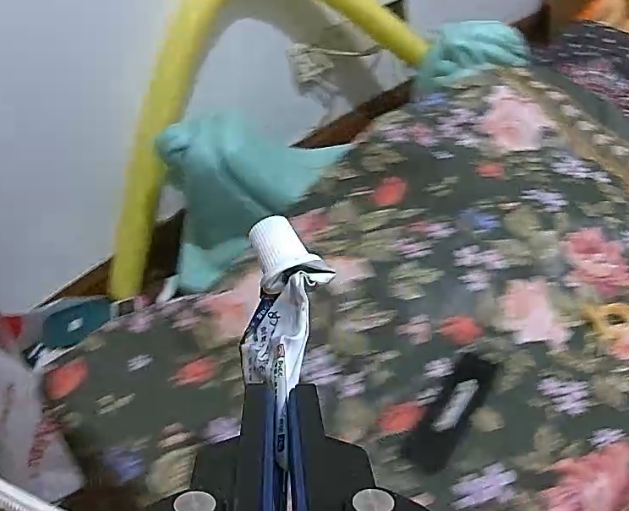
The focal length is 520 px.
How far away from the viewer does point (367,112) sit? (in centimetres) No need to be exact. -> approximately 118 cm
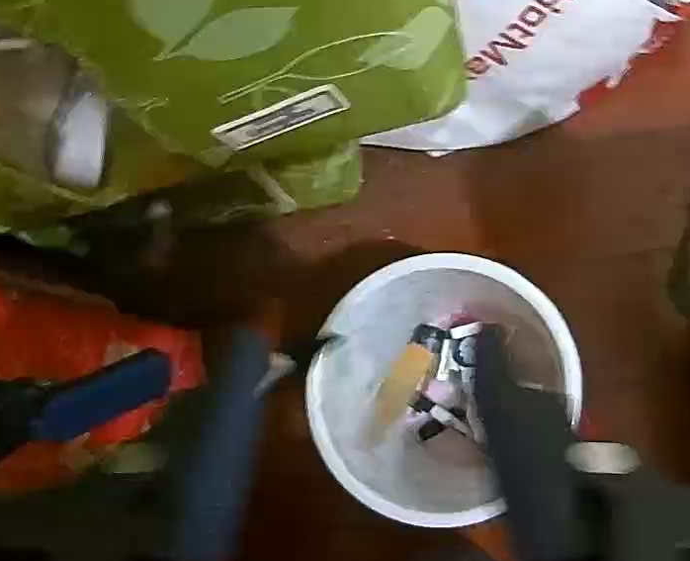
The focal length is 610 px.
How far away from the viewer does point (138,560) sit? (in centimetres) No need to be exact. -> approximately 7 cm
